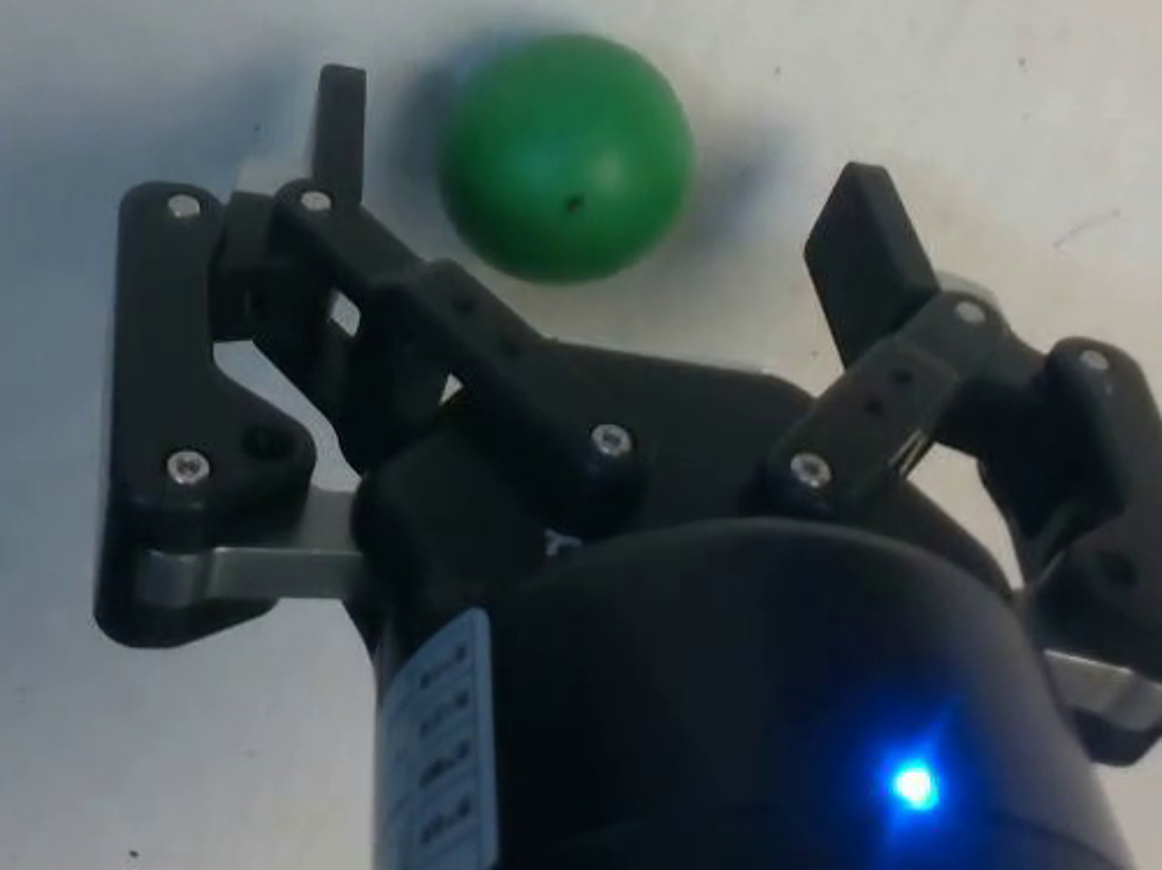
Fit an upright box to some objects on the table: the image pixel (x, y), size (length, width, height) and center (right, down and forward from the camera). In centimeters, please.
1. green ball: [564, 158]; [4.0, 3.4, 4.1]; [-0.3, -5.2, 24.0] cm

